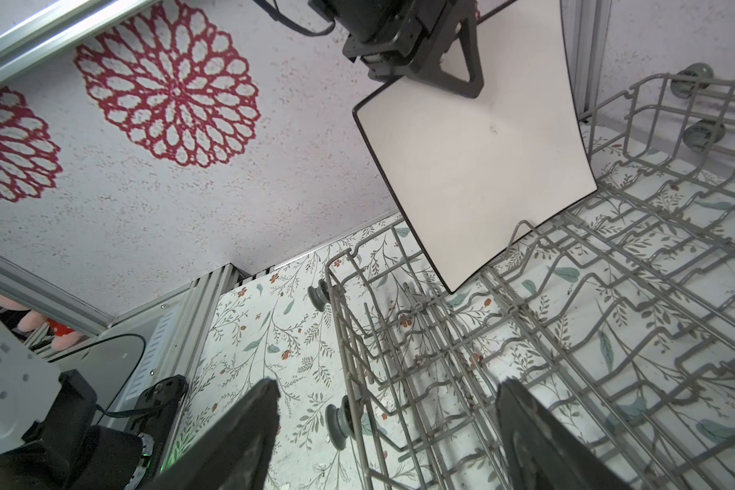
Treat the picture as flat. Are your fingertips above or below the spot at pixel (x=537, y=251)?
below
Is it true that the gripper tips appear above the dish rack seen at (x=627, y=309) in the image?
no
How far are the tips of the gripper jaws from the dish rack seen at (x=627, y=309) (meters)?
0.274 meters
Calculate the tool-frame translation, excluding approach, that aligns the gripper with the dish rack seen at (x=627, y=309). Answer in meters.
right by 0.224 meters, down by 0.082 meters
